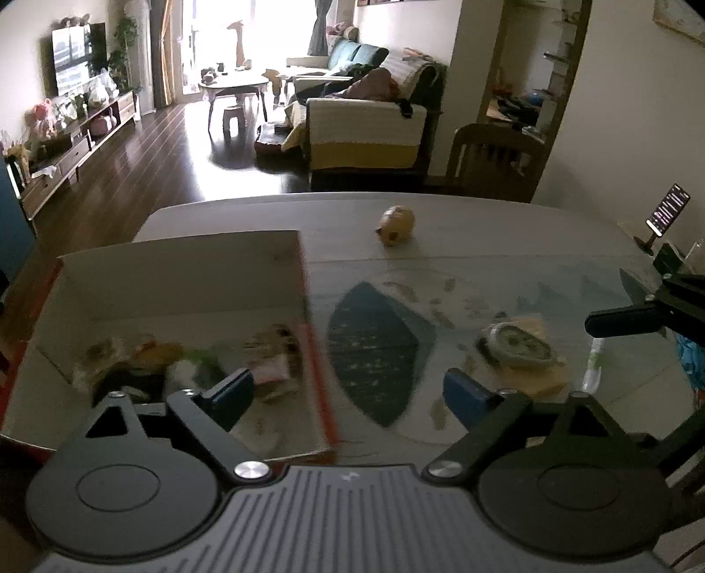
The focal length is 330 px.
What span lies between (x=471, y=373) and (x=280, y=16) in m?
4.81

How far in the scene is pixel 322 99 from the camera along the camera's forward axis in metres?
1.61

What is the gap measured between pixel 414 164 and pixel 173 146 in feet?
7.19

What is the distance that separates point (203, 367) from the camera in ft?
0.87

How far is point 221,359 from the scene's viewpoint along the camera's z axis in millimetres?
279

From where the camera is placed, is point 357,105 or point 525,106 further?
point 525,106

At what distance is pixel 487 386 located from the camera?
1.111 ft

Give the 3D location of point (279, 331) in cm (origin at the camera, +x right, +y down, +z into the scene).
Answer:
(-7.1, 3.6, 33.1)

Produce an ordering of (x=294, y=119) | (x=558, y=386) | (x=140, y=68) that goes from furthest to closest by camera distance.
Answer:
(x=140, y=68) → (x=294, y=119) → (x=558, y=386)

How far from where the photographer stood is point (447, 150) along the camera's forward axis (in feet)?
6.67

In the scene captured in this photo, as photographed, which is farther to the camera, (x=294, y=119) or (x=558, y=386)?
(x=294, y=119)

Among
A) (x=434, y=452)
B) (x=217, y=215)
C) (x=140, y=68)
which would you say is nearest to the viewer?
(x=434, y=452)

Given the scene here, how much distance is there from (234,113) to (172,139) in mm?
680

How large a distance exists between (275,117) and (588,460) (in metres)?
3.32

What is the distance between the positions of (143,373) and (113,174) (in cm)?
282.9

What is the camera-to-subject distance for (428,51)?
72.12 inches

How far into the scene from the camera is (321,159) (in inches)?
73.08

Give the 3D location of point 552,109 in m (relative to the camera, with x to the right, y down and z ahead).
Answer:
(1.890, -1.730, 2.281)

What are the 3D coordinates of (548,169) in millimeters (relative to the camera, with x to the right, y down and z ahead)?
(824, -518, 1116)

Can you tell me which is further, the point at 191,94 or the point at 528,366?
the point at 191,94

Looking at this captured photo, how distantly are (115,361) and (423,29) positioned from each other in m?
2.65

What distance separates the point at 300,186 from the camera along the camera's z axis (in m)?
2.12

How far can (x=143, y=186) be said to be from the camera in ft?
6.67
